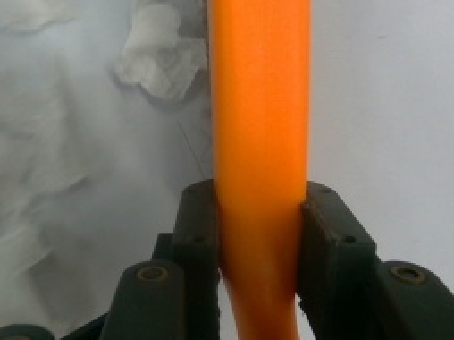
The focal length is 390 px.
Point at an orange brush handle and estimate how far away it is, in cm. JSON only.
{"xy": [260, 9], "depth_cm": 8.2}
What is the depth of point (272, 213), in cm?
9.1
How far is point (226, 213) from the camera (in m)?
0.094
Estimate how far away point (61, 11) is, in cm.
14.3
